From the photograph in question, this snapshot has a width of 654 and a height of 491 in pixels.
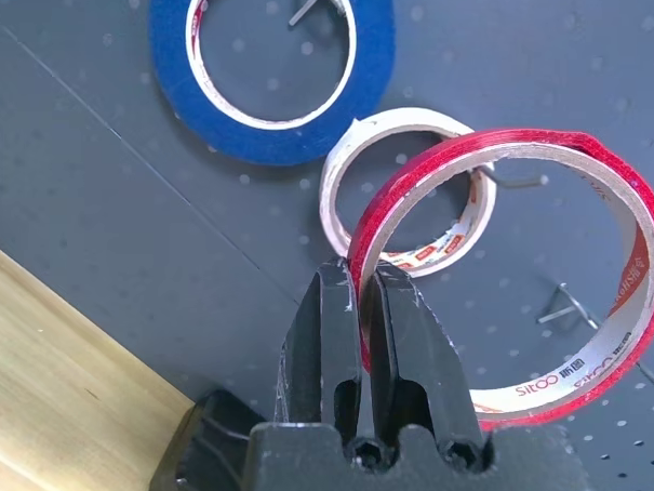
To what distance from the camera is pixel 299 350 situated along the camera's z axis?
0.293ft

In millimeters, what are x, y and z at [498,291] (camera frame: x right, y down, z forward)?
(105, 28, 263)

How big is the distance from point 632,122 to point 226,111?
0.674ft

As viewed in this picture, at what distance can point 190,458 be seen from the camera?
0.842 feet

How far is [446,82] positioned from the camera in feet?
0.710

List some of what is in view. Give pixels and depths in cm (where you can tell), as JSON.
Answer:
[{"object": "thin red tape ring", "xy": [437, 169]}, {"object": "metal hook", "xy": [525, 183], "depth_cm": 23.5}]

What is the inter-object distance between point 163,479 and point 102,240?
5.95 inches

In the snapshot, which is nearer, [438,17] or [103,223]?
[438,17]

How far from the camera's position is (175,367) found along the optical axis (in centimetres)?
31.0

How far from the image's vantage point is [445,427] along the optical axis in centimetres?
7.1

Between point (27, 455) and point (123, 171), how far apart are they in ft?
0.530

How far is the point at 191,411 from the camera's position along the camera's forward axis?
0.979 feet

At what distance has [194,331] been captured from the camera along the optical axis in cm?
29.6

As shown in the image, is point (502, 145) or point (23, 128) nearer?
point (502, 145)

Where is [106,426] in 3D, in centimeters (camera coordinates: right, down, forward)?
(-13.6, 11.2, 26.2)

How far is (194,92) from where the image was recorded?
8.47 inches

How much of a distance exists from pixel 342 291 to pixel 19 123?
0.244 meters

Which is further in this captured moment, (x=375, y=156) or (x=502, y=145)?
(x=375, y=156)
